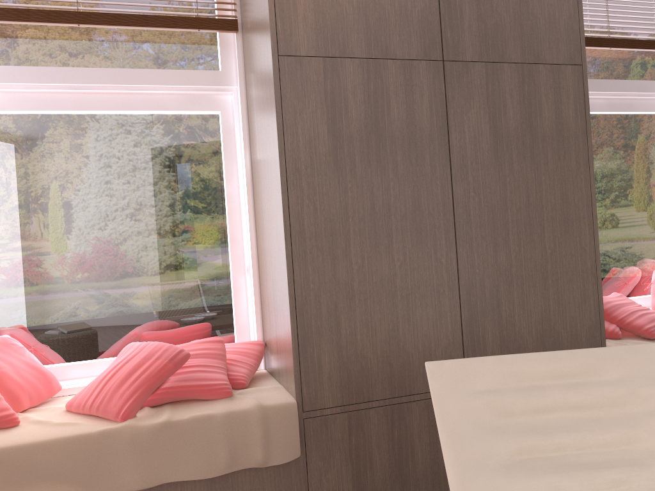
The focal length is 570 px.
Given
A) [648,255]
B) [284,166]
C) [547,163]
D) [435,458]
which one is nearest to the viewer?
[284,166]

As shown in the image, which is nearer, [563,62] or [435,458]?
[435,458]

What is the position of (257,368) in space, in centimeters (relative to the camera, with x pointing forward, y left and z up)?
(246, 30, -53)

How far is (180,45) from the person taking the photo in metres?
2.63

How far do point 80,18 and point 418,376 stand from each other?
6.74ft

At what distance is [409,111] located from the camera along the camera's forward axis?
7.34 feet

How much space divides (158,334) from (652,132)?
3132 millimetres

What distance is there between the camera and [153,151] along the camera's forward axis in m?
2.64

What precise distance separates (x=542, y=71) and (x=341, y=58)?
35.7 inches

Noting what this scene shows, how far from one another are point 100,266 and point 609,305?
248cm

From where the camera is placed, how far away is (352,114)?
2.17m

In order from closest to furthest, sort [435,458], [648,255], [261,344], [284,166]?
[284,166], [435,458], [261,344], [648,255]

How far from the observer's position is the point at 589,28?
331cm

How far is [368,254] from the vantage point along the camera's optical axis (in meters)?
2.18

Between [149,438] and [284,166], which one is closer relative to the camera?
[149,438]

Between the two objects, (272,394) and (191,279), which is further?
(191,279)

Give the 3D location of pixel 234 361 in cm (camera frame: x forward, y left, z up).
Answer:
(241, 40, -49)

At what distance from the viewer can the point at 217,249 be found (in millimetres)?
2721

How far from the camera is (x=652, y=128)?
3505 millimetres

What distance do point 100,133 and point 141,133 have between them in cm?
18

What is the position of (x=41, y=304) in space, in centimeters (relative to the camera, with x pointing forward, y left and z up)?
(250, 126, -26)

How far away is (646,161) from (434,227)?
201 centimetres

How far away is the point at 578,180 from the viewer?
247cm
